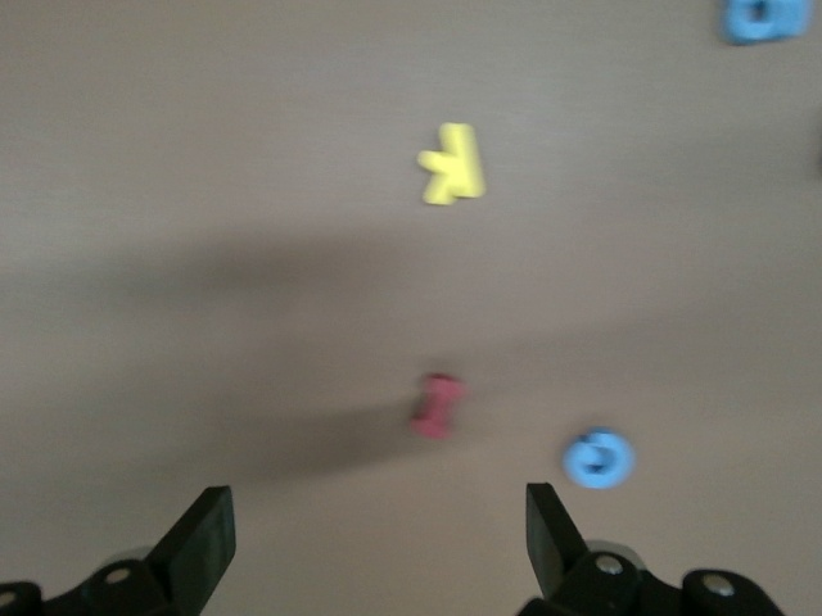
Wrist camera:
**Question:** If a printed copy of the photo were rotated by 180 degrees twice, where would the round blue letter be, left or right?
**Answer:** right

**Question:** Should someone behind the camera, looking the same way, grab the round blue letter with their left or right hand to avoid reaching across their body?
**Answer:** right

